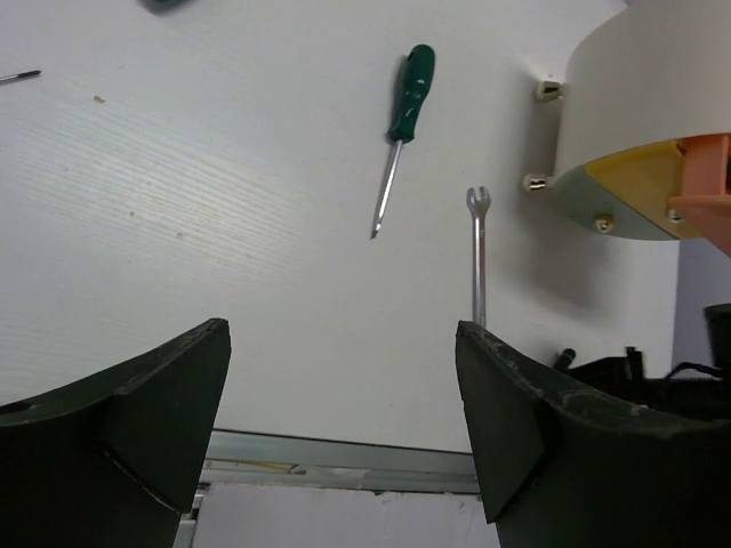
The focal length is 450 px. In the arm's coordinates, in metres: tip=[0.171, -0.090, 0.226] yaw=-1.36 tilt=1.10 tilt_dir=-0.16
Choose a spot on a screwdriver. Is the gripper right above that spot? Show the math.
Screwdriver: at (417, 71)
Spot straight below the gripper: (181, 323)
Offset right in the image ≈ 0.195 m
Offset up in the image ≈ 0.239 m
Image right, in the arm's axes = (cos(yaw), sin(yaw)) = (cos(-1.36), sin(-1.36)) = (0.209, -0.978)
Image up, in the arm's axes = (-sin(yaw), cos(yaw)) = (0.978, 0.209)
Move = offset right × image right + offset up × image up = 0.195 × (0.209, -0.978) + 0.239 × (0.978, 0.209) = (0.274, -0.141) m
Target = tip + move = (0.171, -0.090) + (0.274, -0.141) = (0.445, -0.231) m
Distance to move = √(0.274² + (-0.141)²) = 0.308 m
Lined up (within 0.02 m)? 0.308 ≥ 0.02, so no
